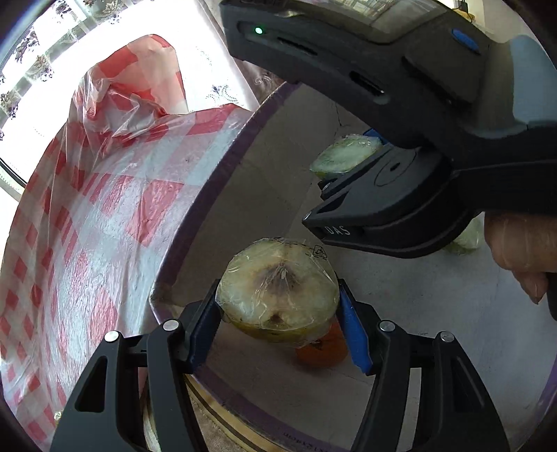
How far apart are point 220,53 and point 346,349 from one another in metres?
1.100

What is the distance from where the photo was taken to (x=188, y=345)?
0.068 metres

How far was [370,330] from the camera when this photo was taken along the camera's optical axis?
0.240 feet

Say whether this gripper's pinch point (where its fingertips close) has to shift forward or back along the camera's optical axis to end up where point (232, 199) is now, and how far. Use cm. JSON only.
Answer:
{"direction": "forward", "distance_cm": 2.2}

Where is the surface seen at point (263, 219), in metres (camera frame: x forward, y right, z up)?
(0.192, -0.015, 0.010)

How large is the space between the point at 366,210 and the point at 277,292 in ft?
0.198

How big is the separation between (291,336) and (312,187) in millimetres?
189

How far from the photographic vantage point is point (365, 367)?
6.2 cm

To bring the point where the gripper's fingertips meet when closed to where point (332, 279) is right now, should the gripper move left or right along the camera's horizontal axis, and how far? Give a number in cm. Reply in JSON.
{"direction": "right", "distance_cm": 2.8}

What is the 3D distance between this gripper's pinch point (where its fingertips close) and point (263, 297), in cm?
3.3

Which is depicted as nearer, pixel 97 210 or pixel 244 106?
pixel 97 210

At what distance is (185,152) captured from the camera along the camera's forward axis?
0.572 ft

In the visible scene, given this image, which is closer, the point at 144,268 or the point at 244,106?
the point at 144,268

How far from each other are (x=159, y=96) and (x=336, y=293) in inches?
14.38

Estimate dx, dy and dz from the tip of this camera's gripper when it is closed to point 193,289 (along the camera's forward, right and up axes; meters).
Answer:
(0.004, -0.058, -0.005)

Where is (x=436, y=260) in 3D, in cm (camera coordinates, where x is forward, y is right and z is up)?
(16.1, 14.7, -2.8)

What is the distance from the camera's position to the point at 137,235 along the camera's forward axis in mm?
147

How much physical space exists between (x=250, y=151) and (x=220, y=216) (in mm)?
56

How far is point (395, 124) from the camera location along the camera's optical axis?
0.039 meters

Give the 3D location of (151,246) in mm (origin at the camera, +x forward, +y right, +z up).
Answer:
(133, -91, -11)

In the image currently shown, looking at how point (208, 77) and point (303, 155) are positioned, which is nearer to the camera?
point (303, 155)

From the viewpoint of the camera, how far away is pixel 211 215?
5.47 inches

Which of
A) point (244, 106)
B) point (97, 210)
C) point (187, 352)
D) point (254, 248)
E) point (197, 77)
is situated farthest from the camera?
point (244, 106)

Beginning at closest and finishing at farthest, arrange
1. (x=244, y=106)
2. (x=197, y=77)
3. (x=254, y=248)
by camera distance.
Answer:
(x=254, y=248), (x=197, y=77), (x=244, y=106)

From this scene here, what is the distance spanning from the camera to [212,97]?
851 mm

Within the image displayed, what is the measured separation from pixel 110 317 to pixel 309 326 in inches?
6.12

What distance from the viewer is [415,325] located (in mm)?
145
